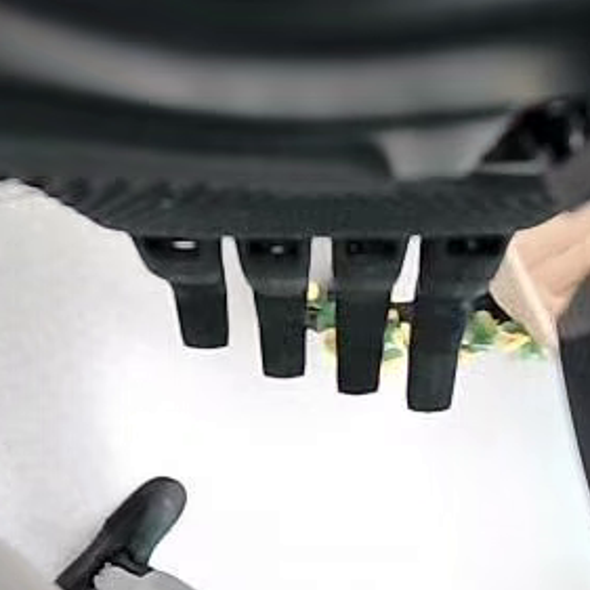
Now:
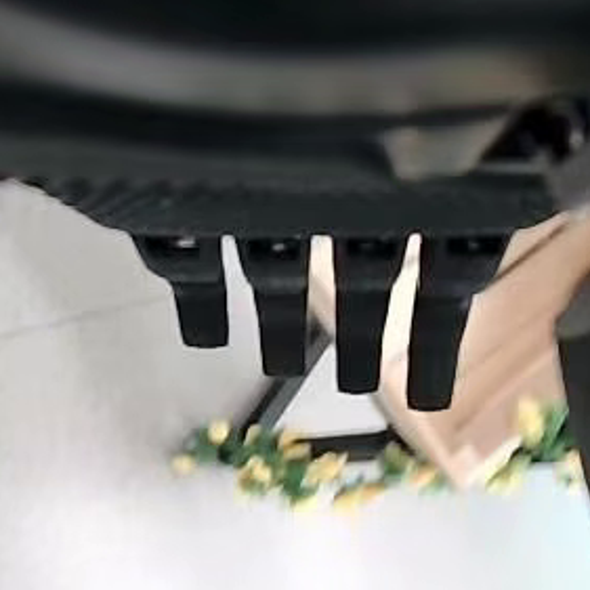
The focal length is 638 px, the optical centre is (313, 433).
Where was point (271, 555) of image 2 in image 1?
[349, 410]
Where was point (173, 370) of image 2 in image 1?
hidden
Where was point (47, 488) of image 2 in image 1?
[149, 323]
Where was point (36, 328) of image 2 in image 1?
hidden
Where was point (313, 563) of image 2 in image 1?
[388, 422]
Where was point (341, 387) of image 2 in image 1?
moved
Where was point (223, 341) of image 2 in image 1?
on the gripper
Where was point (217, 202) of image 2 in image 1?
on the gripper
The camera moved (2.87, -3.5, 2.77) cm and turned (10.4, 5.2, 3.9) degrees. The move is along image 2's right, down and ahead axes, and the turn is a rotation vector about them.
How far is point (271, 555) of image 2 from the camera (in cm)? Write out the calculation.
Same point in image 1: (349, 410)
Lens distortion: small
Corrected for the turn = (349, 410) rotated by (-10.4, -5.2, -3.9) degrees = (293, 526)
Shift in y = 526 - 555 = -29 px
Pixels from centre = 526 - 433 = 93 px
Depth = (focal length × move down - pixels from centre × move ahead) / shift = (638 × (-3.5) - 93 × 2.77) / (-29) = (-2233 - 257.61) / (-29) = -2490.61 / (-29) = 85.9 cm
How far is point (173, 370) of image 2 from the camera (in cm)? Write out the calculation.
Same point in image 1: hidden, so can't triangulate
Depth ≈ 76.7 cm
